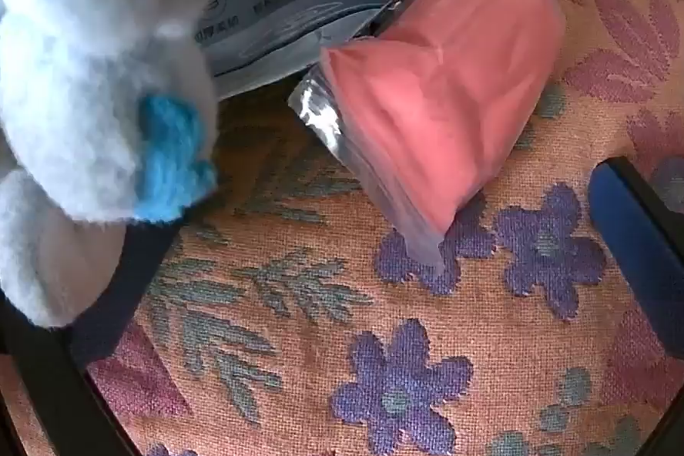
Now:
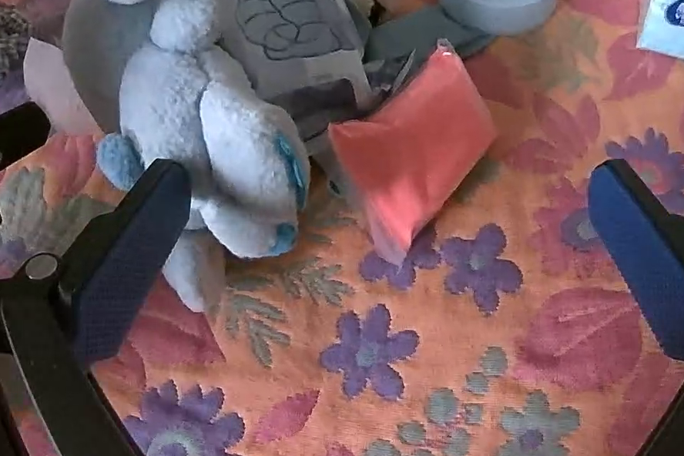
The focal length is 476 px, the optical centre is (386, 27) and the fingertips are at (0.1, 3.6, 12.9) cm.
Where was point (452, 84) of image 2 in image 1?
out of view
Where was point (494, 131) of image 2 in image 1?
[564, 40]
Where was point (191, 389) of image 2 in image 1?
[154, 450]
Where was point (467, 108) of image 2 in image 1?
[538, 7]
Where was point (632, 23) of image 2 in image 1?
out of view
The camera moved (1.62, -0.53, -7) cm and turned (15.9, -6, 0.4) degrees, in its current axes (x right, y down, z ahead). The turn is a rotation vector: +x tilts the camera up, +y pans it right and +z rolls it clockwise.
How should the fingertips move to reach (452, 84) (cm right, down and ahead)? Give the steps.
Match in image 1: out of view, so can't triangulate
Depth by eye ≈ 16.5 cm
Right of the camera = (x - centre x) × depth / focal length = (452 - 386) × 16.5 / 476 = 2.3 cm
Down from the camera = (y - centre y) × depth / focal length = (84 - 27) × 16.5 / 476 = 2.0 cm
From the fingertips = (right, down, depth) - fingertips = (2.3, 2.0, 16.5) - (0.1, 3.6, 12.9) = (2.2, -1.6, 3.6) cm
Between the fingers? no
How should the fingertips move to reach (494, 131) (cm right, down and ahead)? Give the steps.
Match in image 1: (564, 40)
Lens distortion: small
Without the rotation = (564, 40) rotated by (-15.9, 6, -0.4) degrees = (635, 179)
Shift in x = 635 - 494 = 141 px
Pixels from centre = 635 - 386 = 249 px
Depth = (focal length × move right - pixels from centre × move ahead) / shift = (476 × 1.62 - 249 × (-7)) / 141 = (771.12 - (-1743)) / 141 = 2514.12 / 141 = 17.8 cm
Right of the camera ≈ 4.2 cm
Down from the camera ≈ 4.0 cm
From the fingertips = (right, down, depth) - fingertips = (4.2, 4.0, 17.8) - (0.1, 3.6, 12.9) = (4.1, 0.4, 4.9) cm
Between the fingers? no
